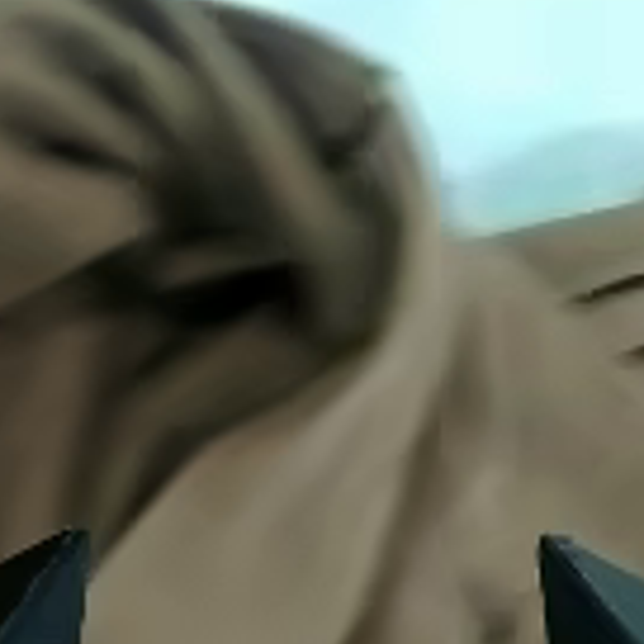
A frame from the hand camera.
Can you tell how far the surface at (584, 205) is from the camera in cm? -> 36 centimetres
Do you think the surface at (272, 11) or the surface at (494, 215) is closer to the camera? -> The surface at (272, 11)
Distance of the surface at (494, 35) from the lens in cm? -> 32 centimetres
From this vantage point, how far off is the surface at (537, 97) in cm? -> 33 centimetres
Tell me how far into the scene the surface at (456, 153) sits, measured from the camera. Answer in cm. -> 31 centimetres
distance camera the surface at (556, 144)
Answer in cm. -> 34 centimetres
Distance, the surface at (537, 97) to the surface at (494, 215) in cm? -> 4 centimetres
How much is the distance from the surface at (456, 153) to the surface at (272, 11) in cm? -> 7 centimetres
